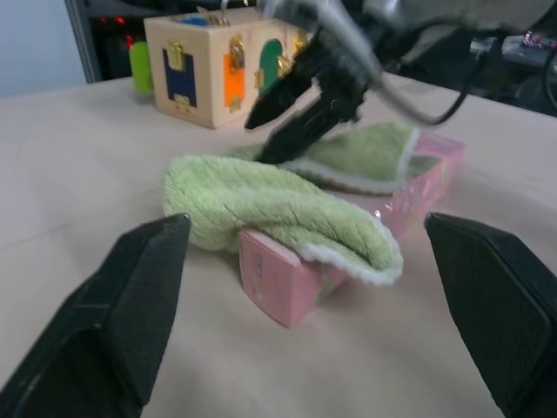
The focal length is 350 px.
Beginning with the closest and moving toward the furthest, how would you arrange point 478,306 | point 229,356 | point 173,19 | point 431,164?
point 478,306 < point 229,356 < point 431,164 < point 173,19

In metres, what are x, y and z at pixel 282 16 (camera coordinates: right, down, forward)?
(0.003, -0.123, 0.216)

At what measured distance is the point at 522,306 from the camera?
6.2 centimetres

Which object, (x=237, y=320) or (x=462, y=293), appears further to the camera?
(x=237, y=320)

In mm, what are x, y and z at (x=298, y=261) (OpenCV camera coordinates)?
(11, 29, 193)

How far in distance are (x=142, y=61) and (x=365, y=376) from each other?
49.6 centimetres

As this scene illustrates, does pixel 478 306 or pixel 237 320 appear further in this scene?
pixel 237 320

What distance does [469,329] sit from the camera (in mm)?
79

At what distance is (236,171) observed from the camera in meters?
0.22

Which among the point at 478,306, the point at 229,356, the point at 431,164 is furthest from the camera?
the point at 431,164

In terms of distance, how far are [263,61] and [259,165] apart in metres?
0.32

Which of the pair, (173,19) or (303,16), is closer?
(303,16)

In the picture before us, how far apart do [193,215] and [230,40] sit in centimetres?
30.2

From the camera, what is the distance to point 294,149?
25.0cm

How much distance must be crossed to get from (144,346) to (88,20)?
810mm

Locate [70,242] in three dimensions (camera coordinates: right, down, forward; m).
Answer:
(-0.161, 0.025, 0.265)

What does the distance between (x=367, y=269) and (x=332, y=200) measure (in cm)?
4.3

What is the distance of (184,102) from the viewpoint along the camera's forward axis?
464 mm

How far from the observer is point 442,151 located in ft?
1.08

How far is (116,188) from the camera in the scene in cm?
32.8

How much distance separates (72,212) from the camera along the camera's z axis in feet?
0.97

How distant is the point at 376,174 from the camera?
26.2cm

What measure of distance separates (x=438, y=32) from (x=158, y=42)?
360 mm
